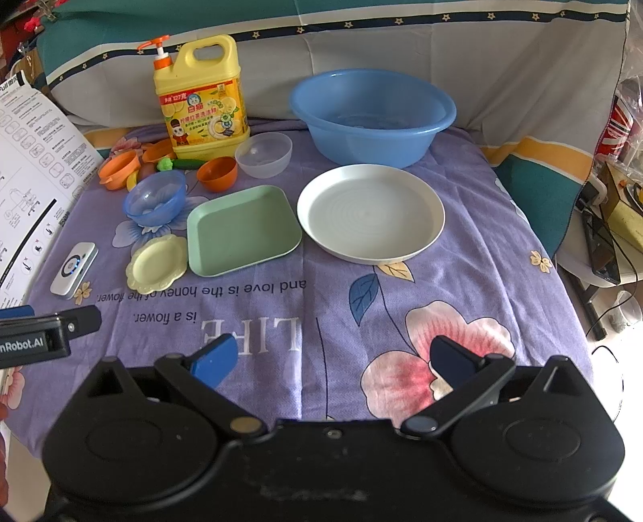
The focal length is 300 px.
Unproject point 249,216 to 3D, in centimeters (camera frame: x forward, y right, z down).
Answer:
(39.3, -11.2, -6.9)

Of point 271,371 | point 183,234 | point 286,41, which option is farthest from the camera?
point 286,41

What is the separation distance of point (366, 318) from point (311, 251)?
0.352 ft

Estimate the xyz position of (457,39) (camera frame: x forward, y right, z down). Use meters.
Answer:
(0.406, 0.236, -0.430)

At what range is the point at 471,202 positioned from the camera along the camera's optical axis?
1.334ft

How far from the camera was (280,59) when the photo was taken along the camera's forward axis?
1.598 ft

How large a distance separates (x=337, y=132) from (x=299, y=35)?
28.8 centimetres

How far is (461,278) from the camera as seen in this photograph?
1.054 feet

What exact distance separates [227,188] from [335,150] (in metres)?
0.175

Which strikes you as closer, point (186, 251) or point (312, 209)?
point (186, 251)

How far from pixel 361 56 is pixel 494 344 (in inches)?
21.54

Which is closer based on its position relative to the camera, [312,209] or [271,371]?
[271,371]

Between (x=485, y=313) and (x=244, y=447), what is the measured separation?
30.5 cm

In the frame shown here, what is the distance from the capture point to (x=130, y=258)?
0.354 meters

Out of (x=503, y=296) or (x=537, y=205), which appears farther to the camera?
(x=537, y=205)

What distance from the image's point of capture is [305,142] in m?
0.514

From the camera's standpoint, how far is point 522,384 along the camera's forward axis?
75 millimetres

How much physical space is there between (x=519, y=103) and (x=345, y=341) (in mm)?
582

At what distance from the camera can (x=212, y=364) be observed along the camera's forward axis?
0.100 m

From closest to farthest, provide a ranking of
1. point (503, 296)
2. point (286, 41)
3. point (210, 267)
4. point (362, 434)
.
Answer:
point (362, 434)
point (503, 296)
point (210, 267)
point (286, 41)

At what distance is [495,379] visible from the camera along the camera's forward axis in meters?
0.071

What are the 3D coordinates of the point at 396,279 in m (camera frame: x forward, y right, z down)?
(0.317, 0.069, 0.014)

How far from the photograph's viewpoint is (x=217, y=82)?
0.382 metres
